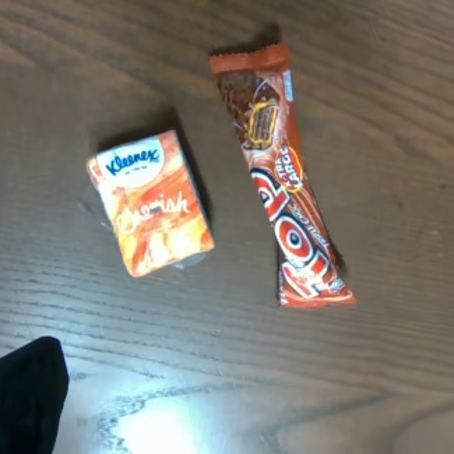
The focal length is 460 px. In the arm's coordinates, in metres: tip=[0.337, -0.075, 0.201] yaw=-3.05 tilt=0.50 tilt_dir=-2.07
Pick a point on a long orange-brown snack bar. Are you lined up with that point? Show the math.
Long orange-brown snack bar: at (252, 74)
Spot straight below the gripper: (189, 247)
Gap right in the picture ~ 0.039 m
Gap up in the picture ~ 0.104 m
Picture right, in the arm's axes = (cos(yaw), sin(yaw)) = (cos(-3.05), sin(-3.05)) = (-0.996, -0.091)
Picture up, in the arm's axes = (-sin(yaw), cos(yaw)) = (0.091, -0.996)
Move = gap right * picture right + gap up * picture up = 0.039 * (-0.996, -0.091) + 0.104 * (0.091, -0.996) = (-0.029, -0.107) m
Goal = tip + move = (0.337, -0.075) + (-0.029, -0.107) = (0.308, -0.182) m
Length of the move = sqrt((-0.029)**2 + (-0.107)**2) = 0.111 m
Lined up (within 0.02 m)? 0.111 >= 0.02, so no
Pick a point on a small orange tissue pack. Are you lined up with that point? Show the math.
Small orange tissue pack: at (140, 173)
Spot straight below the gripper: (189, 247)
Gap right in the picture ~ -0.027 m
Gap up in the picture ~ 0.043 m
Picture right, in the arm's axes = (cos(yaw), sin(yaw)) = (cos(-3.05), sin(-3.05)) = (-0.996, -0.091)
Picture up, in the arm's axes = (-sin(yaw), cos(yaw)) = (0.091, -0.996)
Move = gap right * picture right + gap up * picture up = -0.027 * (-0.996, -0.091) + 0.043 * (0.091, -0.996) = (0.031, -0.040) m
Goal = tip + move = (0.337, -0.075) + (0.031, -0.040) = (0.368, -0.115) m
Length of the move = sqrt(0.031**2 + (-0.040)**2) = 0.051 m
Lined up (within 0.02 m)? 0.051 >= 0.02, so no
